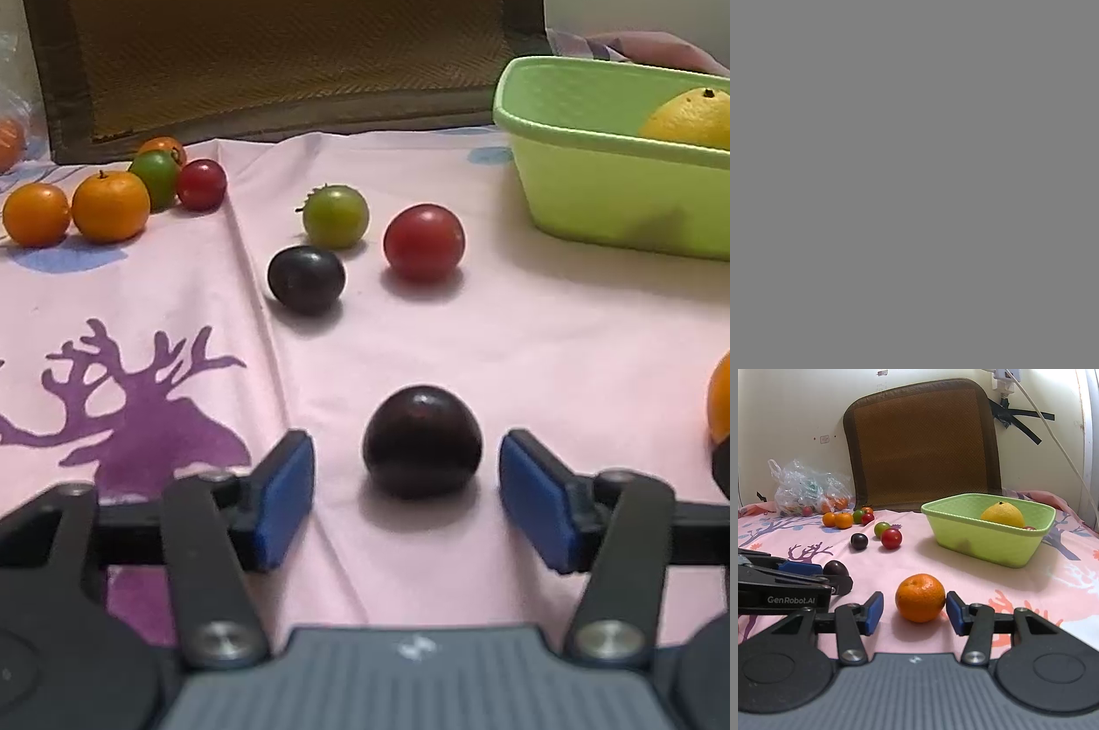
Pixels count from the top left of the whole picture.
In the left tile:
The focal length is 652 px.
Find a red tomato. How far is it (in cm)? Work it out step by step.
Pixel: (423, 244)
Edges: (425, 204), (425, 288)
Size in the image = 288 - 204 = 84 px
Physical size ≈ 3.1 cm
Depth = focal length * physical size / size in the image = 652 * 3.1 / 84 = 24.1 cm
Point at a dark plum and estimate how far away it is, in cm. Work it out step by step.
Pixel: (422, 452)
Edges: (362, 444), (481, 444)
Size in the image = 481 - 362 = 119 px
Physical size ≈ 2.8 cm
Depth = focal length * physical size / size in the image = 652 * 2.8 / 119 = 15.3 cm
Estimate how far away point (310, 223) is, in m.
0.263
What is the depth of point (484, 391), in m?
0.194
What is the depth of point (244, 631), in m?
0.062
